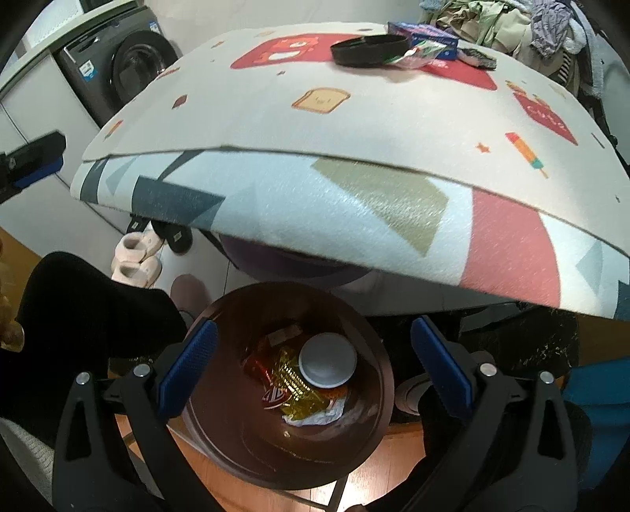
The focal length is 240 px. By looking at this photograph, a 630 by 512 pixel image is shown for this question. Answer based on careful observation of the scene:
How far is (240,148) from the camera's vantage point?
16.5cm

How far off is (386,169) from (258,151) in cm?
8.9

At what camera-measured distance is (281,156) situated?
0.15 m

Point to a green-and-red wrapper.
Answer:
(423, 52)

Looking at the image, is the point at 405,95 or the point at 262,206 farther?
the point at 405,95

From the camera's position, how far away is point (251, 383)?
37.6cm

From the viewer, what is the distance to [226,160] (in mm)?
162

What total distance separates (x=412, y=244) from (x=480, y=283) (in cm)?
4.7

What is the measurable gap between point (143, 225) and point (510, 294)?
1.06 m

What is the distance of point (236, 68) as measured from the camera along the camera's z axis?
25.8 cm

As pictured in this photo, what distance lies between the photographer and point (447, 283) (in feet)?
0.39

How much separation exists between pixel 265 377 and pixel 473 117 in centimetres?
44.8

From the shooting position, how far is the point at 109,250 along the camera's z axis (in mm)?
710

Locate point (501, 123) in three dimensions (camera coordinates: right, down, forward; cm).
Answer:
(17.2, -11.9, 15.1)

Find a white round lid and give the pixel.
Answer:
[328,359]

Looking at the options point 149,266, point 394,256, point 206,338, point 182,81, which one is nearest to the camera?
point 206,338

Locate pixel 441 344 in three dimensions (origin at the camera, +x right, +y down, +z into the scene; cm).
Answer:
(5.0, 3.7, 8.3)

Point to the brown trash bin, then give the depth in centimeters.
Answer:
[220, 425], 25.7 centimeters

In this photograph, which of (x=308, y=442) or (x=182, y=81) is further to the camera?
(x=308, y=442)

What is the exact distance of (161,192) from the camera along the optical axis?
167 millimetres
